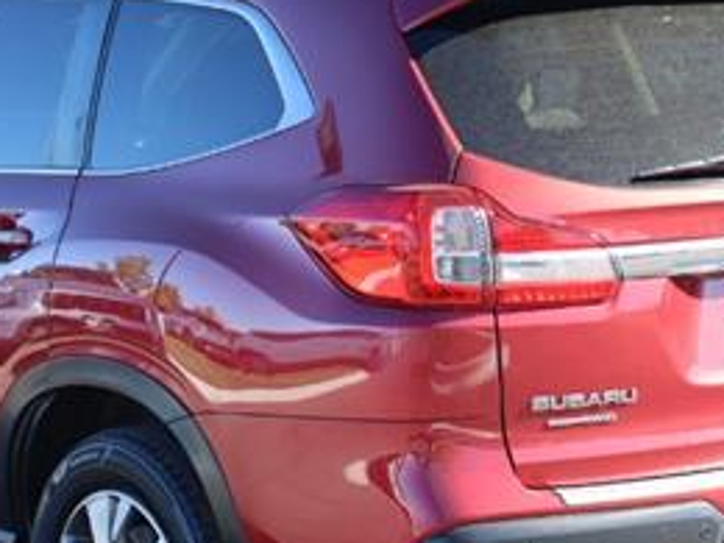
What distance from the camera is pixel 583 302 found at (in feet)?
14.9

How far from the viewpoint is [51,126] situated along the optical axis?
214 inches

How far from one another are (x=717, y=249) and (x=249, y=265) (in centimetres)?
93

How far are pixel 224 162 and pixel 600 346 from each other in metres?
0.89

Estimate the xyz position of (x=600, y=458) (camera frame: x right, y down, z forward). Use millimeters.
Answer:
(458, 359, 4564)

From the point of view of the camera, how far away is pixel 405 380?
4467mm

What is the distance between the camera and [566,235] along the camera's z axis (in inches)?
178

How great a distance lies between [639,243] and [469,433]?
50 cm

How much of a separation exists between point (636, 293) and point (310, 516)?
0.77 metres

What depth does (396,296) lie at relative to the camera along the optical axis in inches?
177

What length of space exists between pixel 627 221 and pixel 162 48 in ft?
3.95

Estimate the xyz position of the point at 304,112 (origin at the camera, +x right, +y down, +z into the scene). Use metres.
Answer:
(-0.12, -0.32, 4.75)

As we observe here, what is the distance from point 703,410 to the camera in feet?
15.3

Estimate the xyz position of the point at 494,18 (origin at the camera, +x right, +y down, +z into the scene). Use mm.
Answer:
(264, -507, 4727)

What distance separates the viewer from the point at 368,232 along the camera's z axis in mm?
4517

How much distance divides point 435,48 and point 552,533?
98 centimetres

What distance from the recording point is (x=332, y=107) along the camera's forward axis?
15.4 ft

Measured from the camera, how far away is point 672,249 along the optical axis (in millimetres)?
4619
